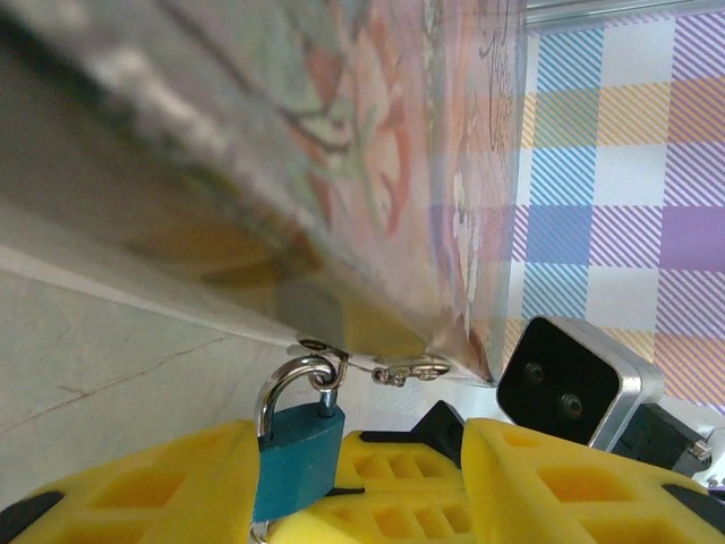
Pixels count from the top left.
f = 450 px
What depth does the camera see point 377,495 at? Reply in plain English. Point 377,495 sits 12.8 cm from the camera.
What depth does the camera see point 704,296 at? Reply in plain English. Point 704,296 sits 59.2 cm from the camera.
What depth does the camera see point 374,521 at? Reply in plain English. Point 374,521 sits 11.9 cm from the camera.
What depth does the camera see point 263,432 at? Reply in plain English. Point 263,432 sits 9.7 cm from the camera.
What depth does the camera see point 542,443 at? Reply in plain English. Point 542,443 sits 7.6 cm from the camera.
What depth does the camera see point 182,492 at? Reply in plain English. Point 182,492 sits 6.3 cm from the camera.
